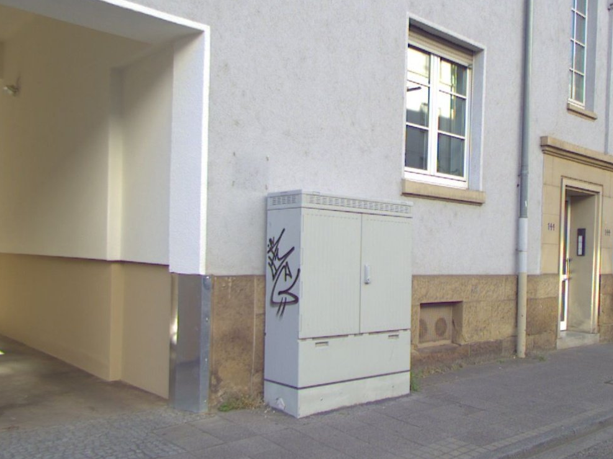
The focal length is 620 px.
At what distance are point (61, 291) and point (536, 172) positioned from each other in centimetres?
639

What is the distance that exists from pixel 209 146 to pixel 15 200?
191 inches

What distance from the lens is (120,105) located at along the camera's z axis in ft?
21.2

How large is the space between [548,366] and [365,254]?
3.31 m

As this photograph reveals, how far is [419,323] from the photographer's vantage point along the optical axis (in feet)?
22.3

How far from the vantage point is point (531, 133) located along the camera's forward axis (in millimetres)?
8201

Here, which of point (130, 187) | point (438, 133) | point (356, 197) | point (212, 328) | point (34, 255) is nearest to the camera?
point (212, 328)

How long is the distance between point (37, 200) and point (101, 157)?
7.07 feet

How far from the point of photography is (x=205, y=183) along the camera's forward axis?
5215 millimetres

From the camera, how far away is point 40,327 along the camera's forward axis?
26.8 feet

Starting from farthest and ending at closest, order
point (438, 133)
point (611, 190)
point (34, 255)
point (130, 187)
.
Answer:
point (611, 190)
point (34, 255)
point (438, 133)
point (130, 187)

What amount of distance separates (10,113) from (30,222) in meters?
1.76

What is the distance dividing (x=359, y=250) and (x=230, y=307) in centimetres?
124

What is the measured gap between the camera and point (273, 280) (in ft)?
17.8

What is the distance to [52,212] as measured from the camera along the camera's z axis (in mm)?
7699

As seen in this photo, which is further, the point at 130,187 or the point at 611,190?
the point at 611,190

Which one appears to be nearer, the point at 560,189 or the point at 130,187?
the point at 130,187

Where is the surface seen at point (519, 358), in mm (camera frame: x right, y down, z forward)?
(2773, 1622, 7759)

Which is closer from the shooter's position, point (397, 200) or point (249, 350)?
point (249, 350)

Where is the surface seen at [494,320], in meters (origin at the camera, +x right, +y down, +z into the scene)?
(2.43, 1.13, 7.74)

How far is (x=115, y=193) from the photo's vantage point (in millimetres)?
6430

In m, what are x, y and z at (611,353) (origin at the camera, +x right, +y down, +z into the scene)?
(4.34, 1.70, 8.40)

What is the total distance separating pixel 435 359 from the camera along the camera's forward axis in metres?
6.98
